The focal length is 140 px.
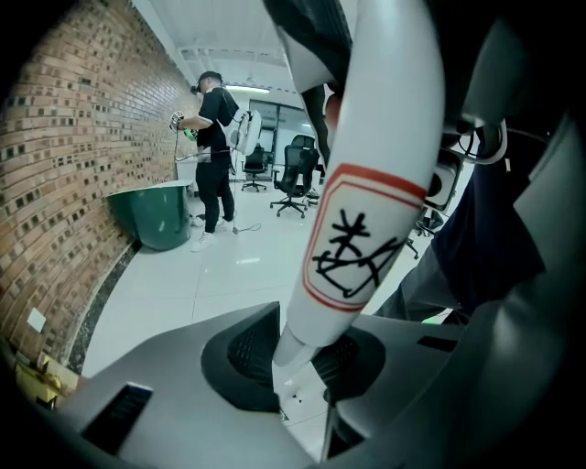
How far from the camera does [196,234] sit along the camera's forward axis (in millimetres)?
1413

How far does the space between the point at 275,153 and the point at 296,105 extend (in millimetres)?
1869

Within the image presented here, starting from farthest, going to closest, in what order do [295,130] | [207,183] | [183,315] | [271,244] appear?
1. [295,130]
2. [271,244]
3. [207,183]
4. [183,315]

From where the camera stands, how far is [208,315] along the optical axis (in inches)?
27.34

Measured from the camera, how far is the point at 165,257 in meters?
1.02

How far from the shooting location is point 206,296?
0.81m

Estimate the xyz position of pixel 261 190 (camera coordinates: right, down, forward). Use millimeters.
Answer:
(-669, -963, 3400)

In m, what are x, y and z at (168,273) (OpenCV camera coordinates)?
(-0.968, 0.364, 0.892)

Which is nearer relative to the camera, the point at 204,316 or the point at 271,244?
the point at 204,316

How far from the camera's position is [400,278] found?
115.4 cm

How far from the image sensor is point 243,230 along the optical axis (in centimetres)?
162.4

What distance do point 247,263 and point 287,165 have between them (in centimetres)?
141.1

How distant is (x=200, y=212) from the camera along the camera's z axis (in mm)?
1904

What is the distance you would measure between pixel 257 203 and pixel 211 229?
128.4 cm

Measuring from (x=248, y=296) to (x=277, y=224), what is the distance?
110.5cm

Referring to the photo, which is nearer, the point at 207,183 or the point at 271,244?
the point at 207,183

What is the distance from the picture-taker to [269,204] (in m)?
2.52
